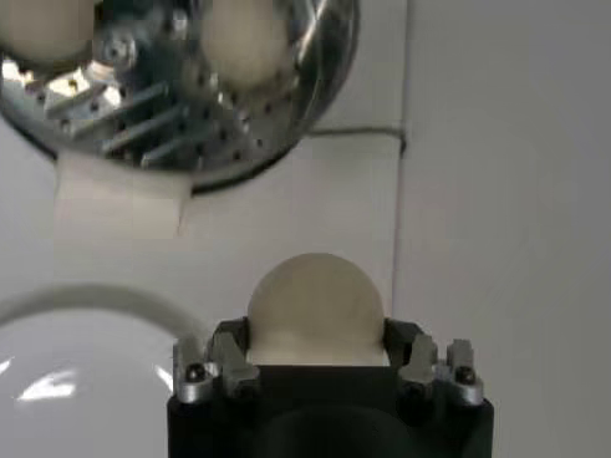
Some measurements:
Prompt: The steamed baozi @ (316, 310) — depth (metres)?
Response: It's about 0.22 metres away.

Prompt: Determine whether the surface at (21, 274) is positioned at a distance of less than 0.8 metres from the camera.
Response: Yes.

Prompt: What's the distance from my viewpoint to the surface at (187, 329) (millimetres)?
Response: It's 460 millimetres away.

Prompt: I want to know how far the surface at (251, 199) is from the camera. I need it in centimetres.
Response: I'd estimate 51 centimetres.

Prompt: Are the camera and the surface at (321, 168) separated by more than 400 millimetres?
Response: Yes.

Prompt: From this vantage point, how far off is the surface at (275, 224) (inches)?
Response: 20 inches or so.

